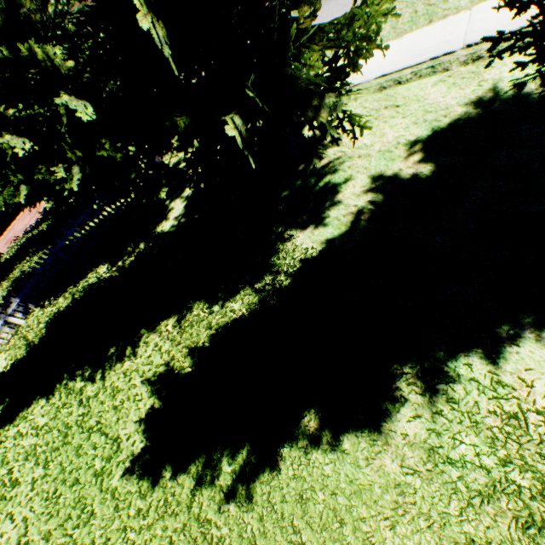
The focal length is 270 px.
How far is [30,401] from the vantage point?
22.4 feet

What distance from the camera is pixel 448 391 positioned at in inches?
116

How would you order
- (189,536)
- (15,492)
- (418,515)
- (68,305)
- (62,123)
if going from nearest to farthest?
(418,515) → (189,536) → (15,492) → (62,123) → (68,305)

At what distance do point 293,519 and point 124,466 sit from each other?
119 inches

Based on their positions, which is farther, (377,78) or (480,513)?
(377,78)

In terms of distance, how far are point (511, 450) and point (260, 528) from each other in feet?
8.91

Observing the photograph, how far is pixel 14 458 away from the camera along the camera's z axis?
590 centimetres

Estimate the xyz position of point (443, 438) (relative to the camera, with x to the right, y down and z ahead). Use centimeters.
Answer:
(170, 165, 271)

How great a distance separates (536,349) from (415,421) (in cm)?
144

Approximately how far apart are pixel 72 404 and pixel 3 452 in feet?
7.36

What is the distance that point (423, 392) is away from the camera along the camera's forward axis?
3043mm

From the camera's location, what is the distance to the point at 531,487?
2.29 meters

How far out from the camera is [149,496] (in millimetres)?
3939

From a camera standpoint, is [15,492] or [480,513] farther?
[15,492]

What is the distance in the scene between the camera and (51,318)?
359 inches

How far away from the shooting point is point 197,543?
10.7 feet

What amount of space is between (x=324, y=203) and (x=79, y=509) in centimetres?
678

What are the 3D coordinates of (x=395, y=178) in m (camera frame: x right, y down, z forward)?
(2.19, -1.68, 4.86)

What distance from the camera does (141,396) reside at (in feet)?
16.7

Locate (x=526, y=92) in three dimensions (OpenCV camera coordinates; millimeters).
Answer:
(3906, -2768, 4188)

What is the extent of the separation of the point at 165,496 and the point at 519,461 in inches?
167

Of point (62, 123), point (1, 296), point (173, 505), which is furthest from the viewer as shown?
point (1, 296)

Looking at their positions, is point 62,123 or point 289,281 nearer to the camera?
point 289,281
